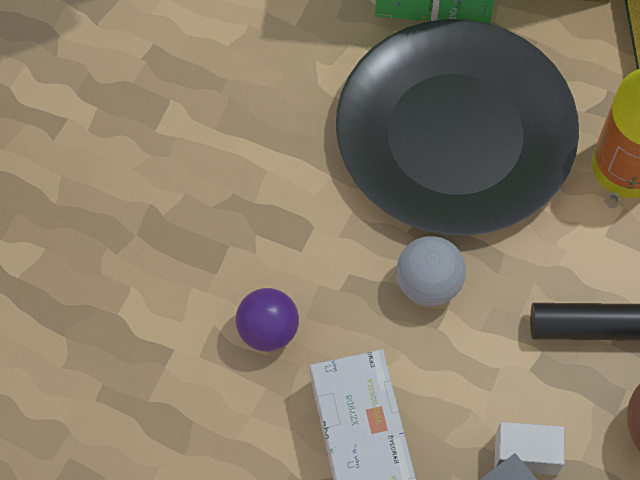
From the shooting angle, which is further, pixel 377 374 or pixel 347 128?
pixel 347 128

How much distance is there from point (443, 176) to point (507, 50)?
0.358 feet

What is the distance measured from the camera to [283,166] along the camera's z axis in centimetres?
96.6

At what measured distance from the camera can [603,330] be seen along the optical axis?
2.926 feet

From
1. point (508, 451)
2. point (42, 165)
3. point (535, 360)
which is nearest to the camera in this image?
point (508, 451)

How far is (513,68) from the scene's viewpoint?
0.98 meters

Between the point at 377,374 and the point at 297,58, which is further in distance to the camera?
the point at 297,58

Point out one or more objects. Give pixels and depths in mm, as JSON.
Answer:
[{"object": "ball", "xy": [431, 271], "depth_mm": 884}]

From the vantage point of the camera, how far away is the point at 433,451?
88.4cm

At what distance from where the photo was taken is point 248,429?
2.927ft

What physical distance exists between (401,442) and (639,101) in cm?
26.6

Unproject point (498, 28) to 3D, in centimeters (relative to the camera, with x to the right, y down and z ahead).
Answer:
(13.1, -15.6, 98.5)

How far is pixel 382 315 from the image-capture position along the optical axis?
92.1cm

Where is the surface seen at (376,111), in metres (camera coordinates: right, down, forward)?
(0.041, -0.093, 0.972)

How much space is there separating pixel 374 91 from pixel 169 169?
159 millimetres

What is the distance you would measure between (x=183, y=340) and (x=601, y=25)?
1.288 feet

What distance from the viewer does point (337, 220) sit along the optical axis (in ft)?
3.11

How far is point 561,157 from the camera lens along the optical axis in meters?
0.95
